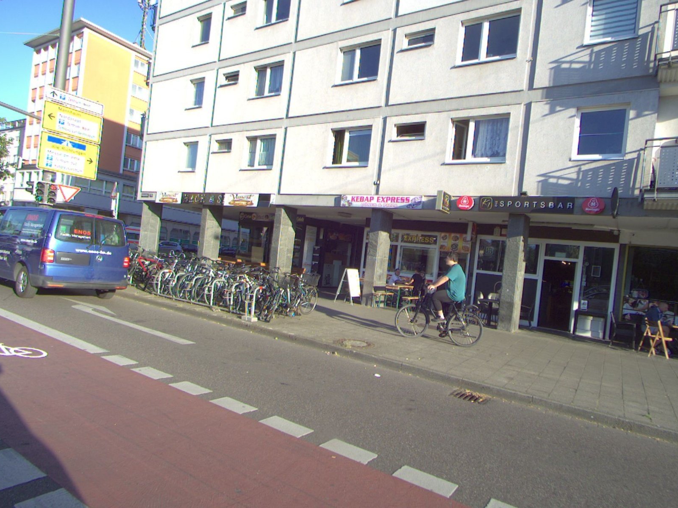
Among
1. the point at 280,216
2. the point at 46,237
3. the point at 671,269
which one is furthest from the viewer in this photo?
the point at 671,269

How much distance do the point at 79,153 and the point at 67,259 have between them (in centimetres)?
1180

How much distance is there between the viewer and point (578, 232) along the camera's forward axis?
483 inches

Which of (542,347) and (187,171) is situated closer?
(542,347)

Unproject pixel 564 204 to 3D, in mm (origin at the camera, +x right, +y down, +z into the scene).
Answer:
(5620, -1186, 10110)

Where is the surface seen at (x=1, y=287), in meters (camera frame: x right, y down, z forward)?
(-8.17, 0.78, 10.68)

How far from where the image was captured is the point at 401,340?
8.51 meters

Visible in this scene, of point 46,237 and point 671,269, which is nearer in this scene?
point 46,237

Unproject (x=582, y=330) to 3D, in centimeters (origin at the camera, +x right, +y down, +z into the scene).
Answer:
(728, 219, 1197)

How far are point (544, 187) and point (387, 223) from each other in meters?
5.04

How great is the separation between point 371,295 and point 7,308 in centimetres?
902

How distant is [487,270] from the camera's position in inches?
595

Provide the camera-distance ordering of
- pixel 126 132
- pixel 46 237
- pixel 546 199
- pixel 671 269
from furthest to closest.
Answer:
pixel 126 132
pixel 671 269
pixel 546 199
pixel 46 237

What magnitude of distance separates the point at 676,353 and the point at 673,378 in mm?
3492

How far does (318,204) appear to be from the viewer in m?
15.0

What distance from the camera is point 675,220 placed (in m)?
9.19

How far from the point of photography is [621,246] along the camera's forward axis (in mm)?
11547

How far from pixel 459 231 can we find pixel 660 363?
7.13m

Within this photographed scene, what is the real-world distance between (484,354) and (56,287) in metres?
8.77

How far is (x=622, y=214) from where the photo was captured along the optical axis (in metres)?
9.52

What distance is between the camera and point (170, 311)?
10.1 meters

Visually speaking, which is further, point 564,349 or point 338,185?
point 338,185

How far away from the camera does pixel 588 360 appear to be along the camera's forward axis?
830cm
